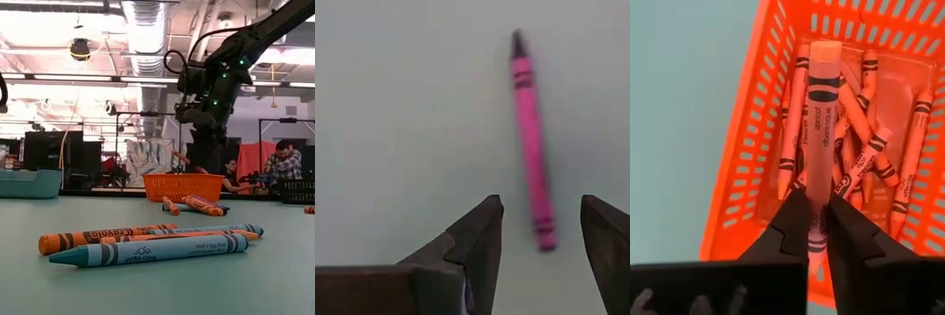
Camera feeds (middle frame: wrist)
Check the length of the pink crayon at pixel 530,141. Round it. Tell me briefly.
It's 8 cm long.
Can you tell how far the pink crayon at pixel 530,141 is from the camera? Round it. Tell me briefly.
10 cm or so.
